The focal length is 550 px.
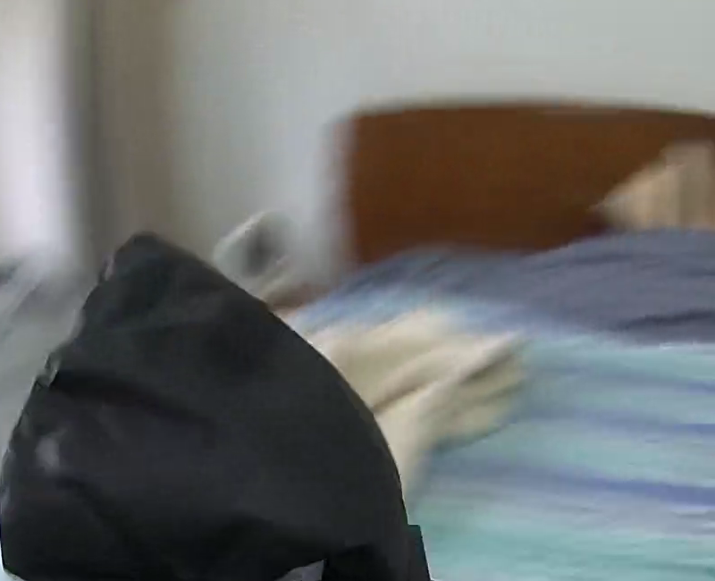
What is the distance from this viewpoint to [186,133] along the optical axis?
6.817 feet

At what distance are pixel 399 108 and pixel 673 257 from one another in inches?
36.43

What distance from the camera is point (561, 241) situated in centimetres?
154.2

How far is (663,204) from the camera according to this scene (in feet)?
4.47

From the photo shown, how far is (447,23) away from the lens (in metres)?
1.66

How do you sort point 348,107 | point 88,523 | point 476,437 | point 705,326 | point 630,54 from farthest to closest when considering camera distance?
point 348,107
point 630,54
point 705,326
point 476,437
point 88,523

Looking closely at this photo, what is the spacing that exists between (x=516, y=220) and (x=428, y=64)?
59.5cm

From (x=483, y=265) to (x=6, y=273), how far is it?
5.541 ft

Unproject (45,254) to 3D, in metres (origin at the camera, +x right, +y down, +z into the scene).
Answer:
(-1.149, -0.185, 1.832)

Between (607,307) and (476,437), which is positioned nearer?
(476,437)

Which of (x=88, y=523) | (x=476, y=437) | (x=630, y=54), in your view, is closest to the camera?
(x=88, y=523)

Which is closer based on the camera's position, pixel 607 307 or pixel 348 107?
pixel 607 307

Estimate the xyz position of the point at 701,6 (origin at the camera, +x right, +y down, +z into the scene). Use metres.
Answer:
(1.046, -0.971, 1.348)

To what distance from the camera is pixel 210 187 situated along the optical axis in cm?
209.4

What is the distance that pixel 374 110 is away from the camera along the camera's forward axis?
1.72 meters

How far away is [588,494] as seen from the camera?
21.41 inches

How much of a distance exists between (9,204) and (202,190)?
78.9cm

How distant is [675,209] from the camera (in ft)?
4.42

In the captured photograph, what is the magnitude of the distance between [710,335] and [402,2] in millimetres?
1378

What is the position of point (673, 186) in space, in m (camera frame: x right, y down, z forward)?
(0.862, -0.330, 1.353)

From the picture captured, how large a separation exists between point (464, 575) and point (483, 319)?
32.21 inches

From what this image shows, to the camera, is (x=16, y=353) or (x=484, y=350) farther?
(x=16, y=353)

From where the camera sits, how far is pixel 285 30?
1.85 m
